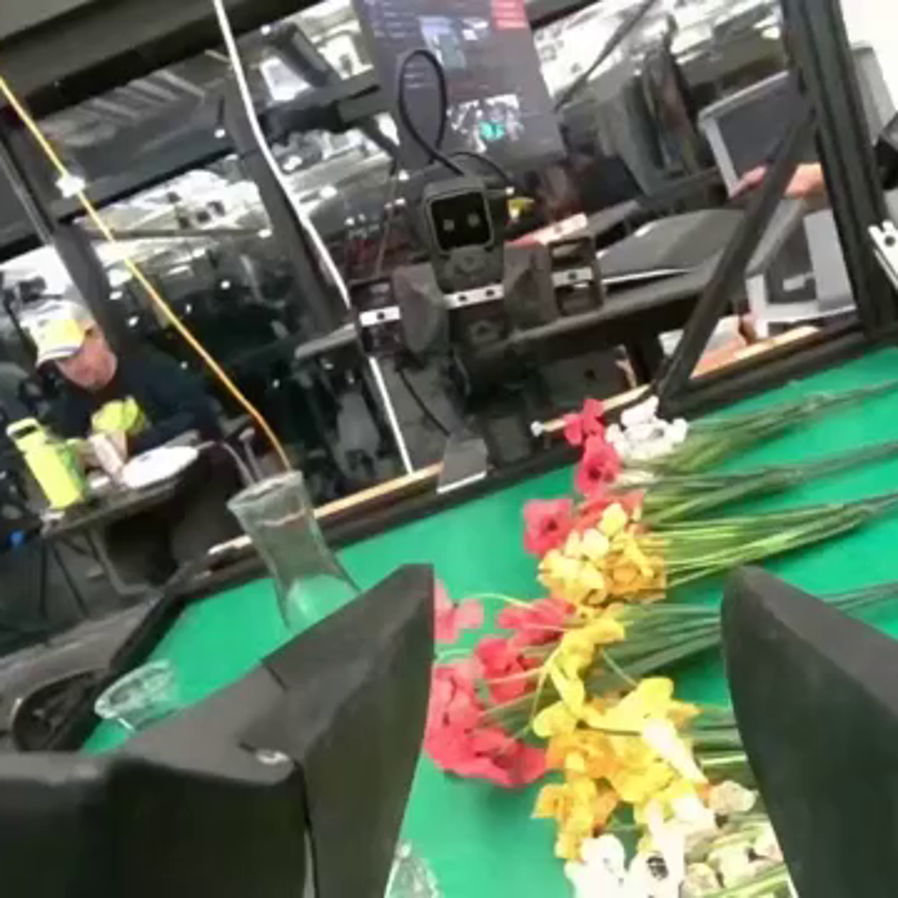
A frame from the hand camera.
finger-to-vase at x=293, y=550 gap - 398 millimeters
